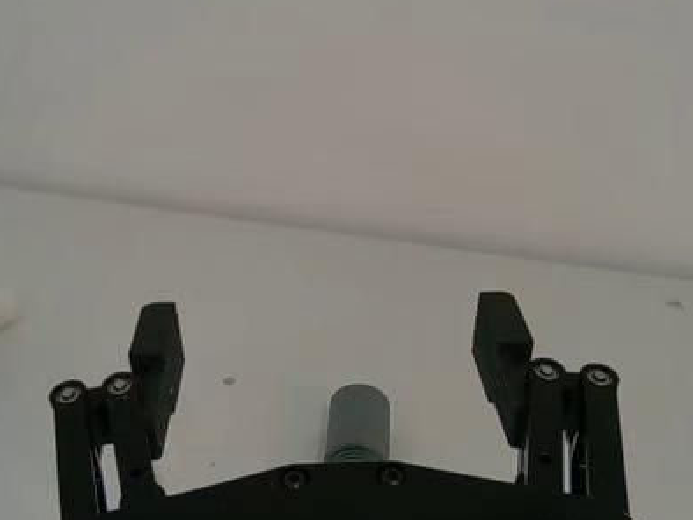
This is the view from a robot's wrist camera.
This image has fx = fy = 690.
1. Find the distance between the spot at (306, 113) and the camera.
41.0 centimetres.
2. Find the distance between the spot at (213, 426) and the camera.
31.5 centimetres.
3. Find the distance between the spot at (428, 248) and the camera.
44.1 centimetres.
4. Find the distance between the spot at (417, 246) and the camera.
44.2 centimetres.
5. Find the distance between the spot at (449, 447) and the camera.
31.7 centimetres.
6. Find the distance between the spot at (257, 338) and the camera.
36.4 centimetres.
